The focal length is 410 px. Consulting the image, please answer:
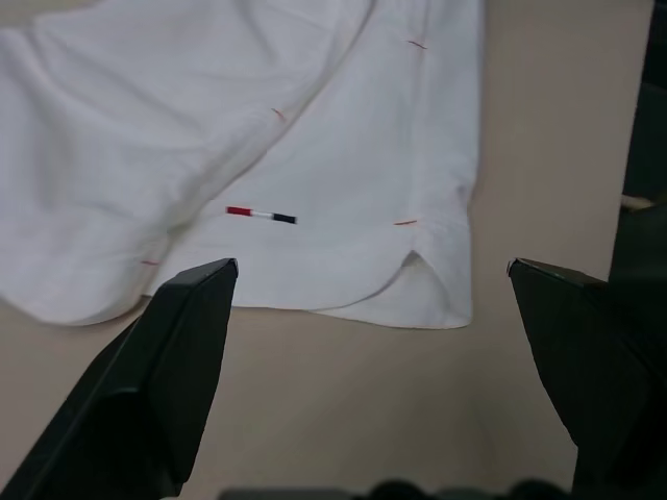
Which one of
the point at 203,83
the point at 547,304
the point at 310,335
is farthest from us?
the point at 203,83

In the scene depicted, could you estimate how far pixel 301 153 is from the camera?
0.680 feet

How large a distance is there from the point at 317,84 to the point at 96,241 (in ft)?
0.458

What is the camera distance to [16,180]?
0.691 ft

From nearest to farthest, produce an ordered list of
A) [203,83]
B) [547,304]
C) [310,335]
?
[547,304] < [310,335] < [203,83]

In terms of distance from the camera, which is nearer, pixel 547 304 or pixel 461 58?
pixel 547 304

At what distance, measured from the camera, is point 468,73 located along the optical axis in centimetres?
21.7

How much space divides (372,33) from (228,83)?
0.294 feet

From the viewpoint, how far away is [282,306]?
0.181 metres

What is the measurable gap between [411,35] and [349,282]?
0.154 metres

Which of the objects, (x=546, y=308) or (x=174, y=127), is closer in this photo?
(x=546, y=308)

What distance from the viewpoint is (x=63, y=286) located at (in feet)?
0.579

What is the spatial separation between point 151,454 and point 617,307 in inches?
3.22

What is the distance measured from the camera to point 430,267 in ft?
0.585

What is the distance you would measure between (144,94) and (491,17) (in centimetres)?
21.9

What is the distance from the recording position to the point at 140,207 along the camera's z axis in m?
0.195

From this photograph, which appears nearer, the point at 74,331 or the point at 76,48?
the point at 74,331

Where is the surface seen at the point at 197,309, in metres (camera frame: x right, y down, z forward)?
(-0.025, 0.010, 0.074)

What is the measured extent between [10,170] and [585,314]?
266mm

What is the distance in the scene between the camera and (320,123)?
0.215 meters

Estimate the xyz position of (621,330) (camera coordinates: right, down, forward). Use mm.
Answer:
(47, 12, 65)

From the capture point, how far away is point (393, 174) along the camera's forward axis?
19.4 centimetres

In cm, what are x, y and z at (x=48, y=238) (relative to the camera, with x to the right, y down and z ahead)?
(-13.2, -0.7, 18.8)
